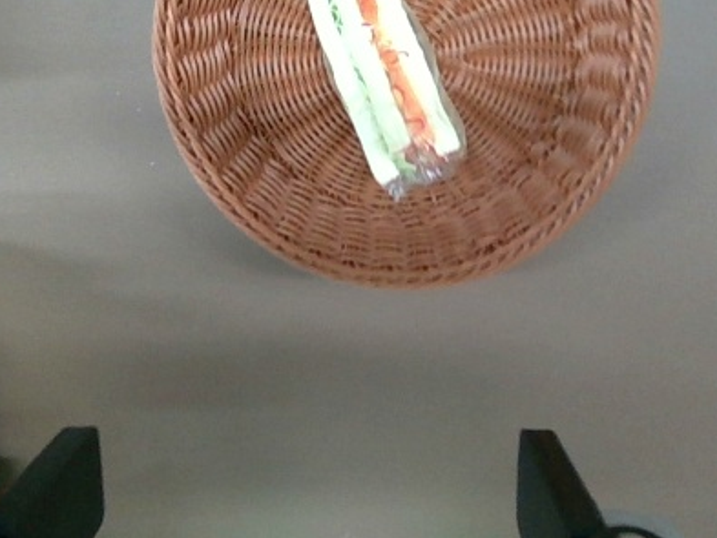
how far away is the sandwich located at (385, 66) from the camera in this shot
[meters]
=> 0.366m.
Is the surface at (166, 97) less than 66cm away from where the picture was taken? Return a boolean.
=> True
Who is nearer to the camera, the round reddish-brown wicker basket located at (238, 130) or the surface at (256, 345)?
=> The round reddish-brown wicker basket located at (238, 130).
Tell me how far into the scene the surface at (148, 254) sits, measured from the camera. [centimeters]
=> 52.4cm.
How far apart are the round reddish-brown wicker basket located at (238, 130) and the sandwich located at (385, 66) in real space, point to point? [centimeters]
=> 13.2cm.
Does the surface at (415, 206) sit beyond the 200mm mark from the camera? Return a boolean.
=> True
